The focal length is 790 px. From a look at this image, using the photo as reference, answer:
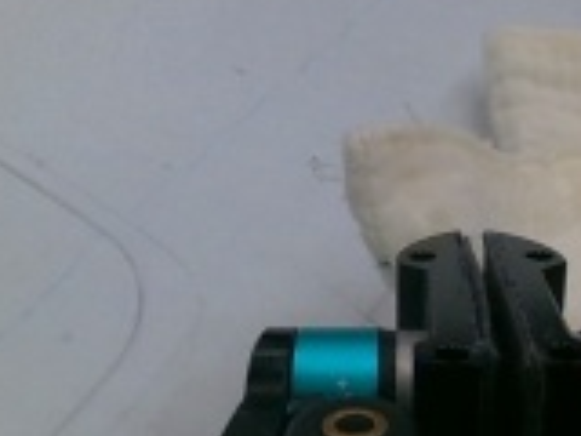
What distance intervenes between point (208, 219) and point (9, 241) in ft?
0.144

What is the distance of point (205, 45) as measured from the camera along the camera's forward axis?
0.745 feet

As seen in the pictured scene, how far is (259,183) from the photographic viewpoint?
0.193 metres

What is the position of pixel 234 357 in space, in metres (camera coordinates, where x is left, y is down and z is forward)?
(0.011, 0.029, 0.163)

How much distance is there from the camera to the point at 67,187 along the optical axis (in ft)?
0.639

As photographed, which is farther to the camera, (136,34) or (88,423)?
(136,34)

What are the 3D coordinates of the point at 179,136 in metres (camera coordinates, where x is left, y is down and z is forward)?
(0.027, -0.020, 0.204)

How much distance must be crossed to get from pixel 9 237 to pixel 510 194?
0.114m

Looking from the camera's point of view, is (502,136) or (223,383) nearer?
(223,383)

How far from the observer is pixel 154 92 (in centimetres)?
21.5

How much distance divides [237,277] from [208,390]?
0.028m

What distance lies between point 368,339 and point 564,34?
0.535 feet

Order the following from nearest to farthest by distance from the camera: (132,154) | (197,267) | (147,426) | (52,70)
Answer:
(147,426), (197,267), (132,154), (52,70)

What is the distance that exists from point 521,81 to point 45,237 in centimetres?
12.5

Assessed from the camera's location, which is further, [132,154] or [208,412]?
[132,154]

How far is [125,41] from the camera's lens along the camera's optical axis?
0.229 meters

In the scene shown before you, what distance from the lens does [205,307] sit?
0.171 m

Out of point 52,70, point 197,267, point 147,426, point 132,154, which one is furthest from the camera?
point 52,70

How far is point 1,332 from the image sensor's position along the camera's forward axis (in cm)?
17.0

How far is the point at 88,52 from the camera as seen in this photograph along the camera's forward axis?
226 millimetres

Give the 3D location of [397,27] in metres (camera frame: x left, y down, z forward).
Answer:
(-0.032, -0.055, 0.231)

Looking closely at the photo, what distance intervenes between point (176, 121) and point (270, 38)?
41 mm

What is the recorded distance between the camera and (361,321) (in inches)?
6.58
